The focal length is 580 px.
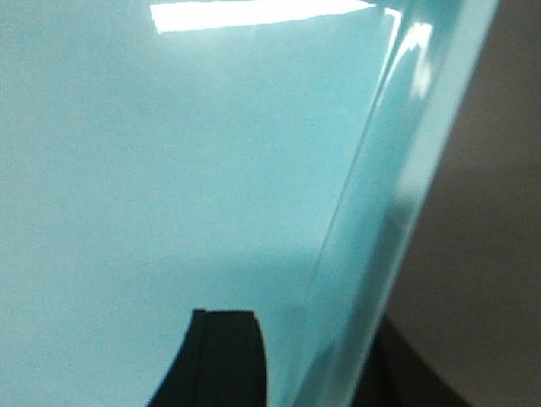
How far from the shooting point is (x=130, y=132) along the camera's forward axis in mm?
178

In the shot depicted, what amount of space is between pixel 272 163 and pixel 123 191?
4.7cm

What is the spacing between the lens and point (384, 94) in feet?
0.544

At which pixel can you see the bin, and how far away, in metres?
(117,162), 0.178 metres

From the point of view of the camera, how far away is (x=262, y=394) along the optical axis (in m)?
0.090

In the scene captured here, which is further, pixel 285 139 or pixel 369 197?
pixel 285 139

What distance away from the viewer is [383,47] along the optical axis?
0.555ft

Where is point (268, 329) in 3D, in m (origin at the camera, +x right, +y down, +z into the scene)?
(-0.001, 0.038, 0.178)

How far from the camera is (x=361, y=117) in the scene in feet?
0.568

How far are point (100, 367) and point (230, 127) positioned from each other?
0.085 meters

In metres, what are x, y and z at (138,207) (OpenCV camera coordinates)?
(-0.040, 0.001, 0.179)

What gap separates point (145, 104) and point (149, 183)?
2.4 cm

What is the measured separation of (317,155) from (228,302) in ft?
0.172

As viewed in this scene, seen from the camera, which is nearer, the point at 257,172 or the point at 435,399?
the point at 435,399

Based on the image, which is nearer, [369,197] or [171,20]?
[369,197]

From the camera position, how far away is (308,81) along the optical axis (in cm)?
17.2

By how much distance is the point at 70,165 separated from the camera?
0.589 feet

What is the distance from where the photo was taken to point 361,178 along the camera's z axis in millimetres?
166
